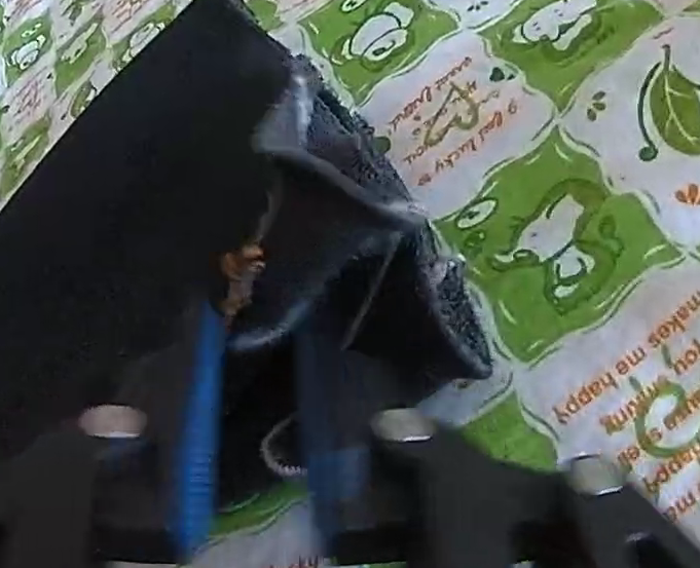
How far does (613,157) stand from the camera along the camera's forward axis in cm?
12.4

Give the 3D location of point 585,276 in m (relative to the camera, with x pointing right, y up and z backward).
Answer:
(0.046, 0.000, -0.117)

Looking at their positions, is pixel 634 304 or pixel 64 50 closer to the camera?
pixel 634 304

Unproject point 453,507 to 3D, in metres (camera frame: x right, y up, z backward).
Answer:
(0.013, -0.027, -0.072)

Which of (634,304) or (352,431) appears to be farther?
(634,304)

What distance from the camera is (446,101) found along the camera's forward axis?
15.4 centimetres

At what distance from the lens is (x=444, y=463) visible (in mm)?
79

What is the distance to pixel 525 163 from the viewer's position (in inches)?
5.32

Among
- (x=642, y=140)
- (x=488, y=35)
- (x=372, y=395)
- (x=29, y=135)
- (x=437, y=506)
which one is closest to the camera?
(x=437, y=506)

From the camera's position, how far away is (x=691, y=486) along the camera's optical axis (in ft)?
0.30

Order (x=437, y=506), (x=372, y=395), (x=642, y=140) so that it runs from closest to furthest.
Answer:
(x=437, y=506) → (x=372, y=395) → (x=642, y=140)

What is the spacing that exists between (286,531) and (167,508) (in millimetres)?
58

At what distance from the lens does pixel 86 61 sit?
26.9 cm

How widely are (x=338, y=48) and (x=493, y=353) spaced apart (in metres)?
0.11

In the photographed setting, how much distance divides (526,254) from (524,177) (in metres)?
0.02

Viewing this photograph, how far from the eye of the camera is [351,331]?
106mm

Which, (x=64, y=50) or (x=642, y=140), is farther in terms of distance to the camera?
(x=64, y=50)

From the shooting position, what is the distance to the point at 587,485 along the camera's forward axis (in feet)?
0.25

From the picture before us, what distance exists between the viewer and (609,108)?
0.422ft

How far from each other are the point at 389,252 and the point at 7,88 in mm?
296

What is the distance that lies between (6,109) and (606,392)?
31.5 centimetres

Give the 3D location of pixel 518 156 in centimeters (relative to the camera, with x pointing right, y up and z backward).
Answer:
(3.8, 2.7, -13.7)
